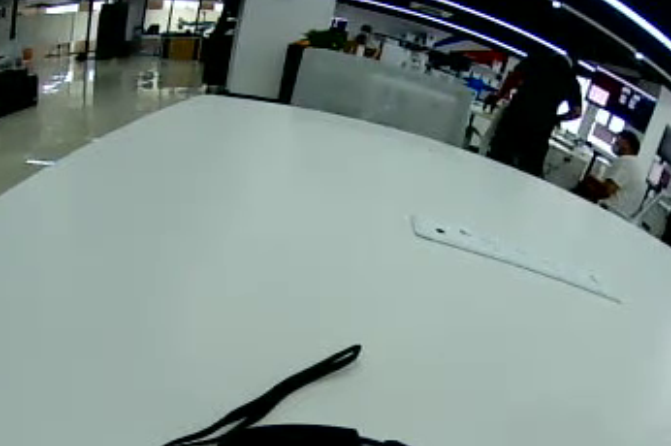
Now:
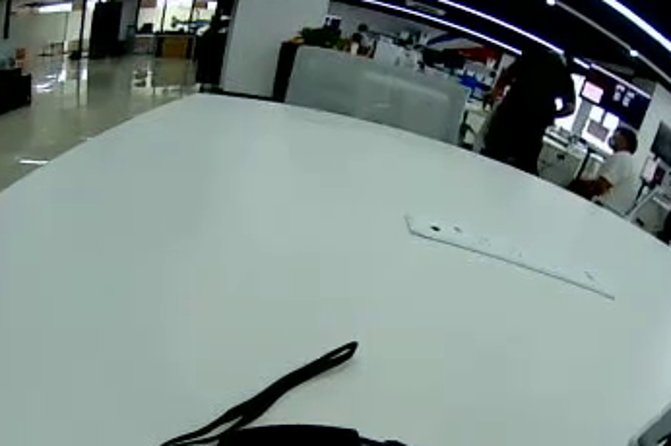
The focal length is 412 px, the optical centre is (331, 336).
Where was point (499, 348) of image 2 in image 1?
[503, 350]
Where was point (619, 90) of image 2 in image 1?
[625, 93]
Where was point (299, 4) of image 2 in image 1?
[306, 6]
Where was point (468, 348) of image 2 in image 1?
[472, 350]
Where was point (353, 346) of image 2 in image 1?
[357, 349]
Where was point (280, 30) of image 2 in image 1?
[286, 31]
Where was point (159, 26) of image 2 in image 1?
[166, 27]
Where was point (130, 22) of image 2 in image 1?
[137, 23]
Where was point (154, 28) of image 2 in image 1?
[160, 29]
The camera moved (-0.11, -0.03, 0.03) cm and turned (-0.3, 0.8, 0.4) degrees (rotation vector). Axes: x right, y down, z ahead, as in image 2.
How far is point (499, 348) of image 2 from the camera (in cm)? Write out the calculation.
Same point in image 1: (503, 350)
Lens distortion: too large to triangulate
Depth ~ 30.5 cm
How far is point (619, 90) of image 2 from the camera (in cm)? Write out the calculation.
Same point in image 1: (625, 93)
Lens distortion: too large to triangulate
Depth ~ 424.0 cm
